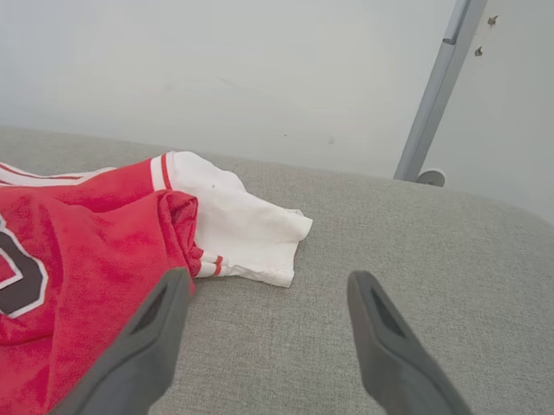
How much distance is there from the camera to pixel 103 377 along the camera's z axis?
0.227ft

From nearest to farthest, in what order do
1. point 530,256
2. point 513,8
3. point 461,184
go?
point 530,256
point 513,8
point 461,184

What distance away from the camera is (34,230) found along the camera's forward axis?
19.8cm

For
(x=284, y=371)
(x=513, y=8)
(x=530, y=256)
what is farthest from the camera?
(x=513, y=8)

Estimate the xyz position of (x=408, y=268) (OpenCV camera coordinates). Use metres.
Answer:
(0.096, 0.045, 0.297)

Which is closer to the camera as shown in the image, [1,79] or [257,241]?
[257,241]

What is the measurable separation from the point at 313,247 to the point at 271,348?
9.1 cm

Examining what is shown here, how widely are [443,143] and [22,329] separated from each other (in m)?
0.55

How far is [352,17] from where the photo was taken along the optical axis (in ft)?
1.49

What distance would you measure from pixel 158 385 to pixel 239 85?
46.5 cm

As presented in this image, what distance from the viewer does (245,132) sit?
54.0cm

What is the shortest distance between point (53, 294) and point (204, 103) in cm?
36.7

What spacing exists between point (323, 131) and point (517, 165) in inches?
11.77

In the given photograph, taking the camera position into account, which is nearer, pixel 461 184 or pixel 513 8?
pixel 513 8

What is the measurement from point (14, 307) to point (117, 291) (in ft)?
0.19

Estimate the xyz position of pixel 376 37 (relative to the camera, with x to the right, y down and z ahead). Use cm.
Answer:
(11.5, -19.8, 46.7)

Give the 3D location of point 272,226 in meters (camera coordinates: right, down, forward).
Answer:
(-0.004, 0.013, 0.274)

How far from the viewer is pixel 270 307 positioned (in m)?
0.25

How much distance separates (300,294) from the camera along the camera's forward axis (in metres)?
0.26

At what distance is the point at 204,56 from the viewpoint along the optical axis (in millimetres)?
482

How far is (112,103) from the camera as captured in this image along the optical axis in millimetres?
520

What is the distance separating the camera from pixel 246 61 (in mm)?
485

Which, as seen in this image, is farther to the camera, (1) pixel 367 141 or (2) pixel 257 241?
(1) pixel 367 141
